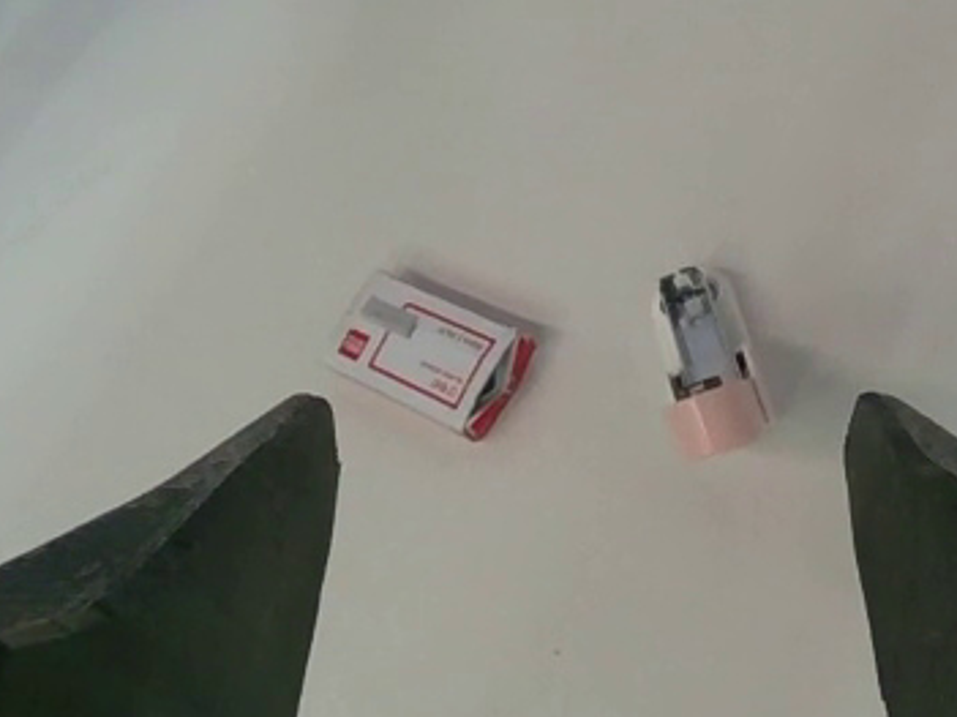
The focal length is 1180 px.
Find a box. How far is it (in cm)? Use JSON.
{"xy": [421, 347], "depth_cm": 39.3}
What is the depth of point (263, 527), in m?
0.115
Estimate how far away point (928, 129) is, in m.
0.392
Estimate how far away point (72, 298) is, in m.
0.487
